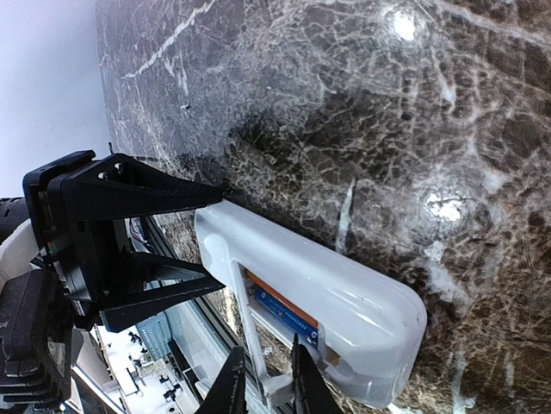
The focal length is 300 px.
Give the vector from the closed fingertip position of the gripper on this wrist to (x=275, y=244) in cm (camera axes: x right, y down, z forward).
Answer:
(0.2, -3.9, 1.2)

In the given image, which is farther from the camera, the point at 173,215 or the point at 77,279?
the point at 173,215

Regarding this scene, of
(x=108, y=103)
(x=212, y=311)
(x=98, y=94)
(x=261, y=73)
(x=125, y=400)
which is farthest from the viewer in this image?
(x=125, y=400)

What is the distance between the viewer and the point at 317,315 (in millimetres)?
83

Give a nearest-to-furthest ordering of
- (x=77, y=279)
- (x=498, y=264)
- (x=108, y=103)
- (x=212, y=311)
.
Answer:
(x=498, y=264) → (x=77, y=279) → (x=212, y=311) → (x=108, y=103)

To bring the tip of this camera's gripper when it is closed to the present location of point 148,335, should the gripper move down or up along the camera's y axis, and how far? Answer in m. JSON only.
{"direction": "down", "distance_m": 0.274}

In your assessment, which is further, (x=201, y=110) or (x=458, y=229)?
(x=201, y=110)

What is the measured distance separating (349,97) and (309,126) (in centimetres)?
1.9

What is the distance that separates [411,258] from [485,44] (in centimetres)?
5.7

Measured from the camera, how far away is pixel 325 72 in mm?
79

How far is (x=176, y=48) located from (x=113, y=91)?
1.021 feet

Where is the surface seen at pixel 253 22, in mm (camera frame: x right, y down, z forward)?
(-5, -68, 95)

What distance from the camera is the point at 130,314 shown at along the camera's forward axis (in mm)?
149

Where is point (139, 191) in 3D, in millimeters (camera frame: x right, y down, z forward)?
(-62, -7, 133)

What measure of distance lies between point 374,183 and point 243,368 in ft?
0.217

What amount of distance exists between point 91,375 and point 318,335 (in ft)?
11.957

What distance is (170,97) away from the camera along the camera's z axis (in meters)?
0.185

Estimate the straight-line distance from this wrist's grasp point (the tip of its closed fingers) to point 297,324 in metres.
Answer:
0.015

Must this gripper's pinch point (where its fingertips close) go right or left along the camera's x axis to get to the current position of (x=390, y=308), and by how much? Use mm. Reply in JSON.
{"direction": "right", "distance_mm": 31}

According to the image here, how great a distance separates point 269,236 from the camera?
11.0 cm

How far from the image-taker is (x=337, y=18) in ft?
0.222

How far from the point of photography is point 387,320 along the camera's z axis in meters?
0.066

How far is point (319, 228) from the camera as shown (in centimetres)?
10.3

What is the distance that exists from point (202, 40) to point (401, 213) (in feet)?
0.396

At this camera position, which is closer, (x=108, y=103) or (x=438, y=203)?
(x=438, y=203)

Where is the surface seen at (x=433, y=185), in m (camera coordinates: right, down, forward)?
(0.040, -0.005, 0.063)

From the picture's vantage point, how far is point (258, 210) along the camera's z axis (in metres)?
0.135
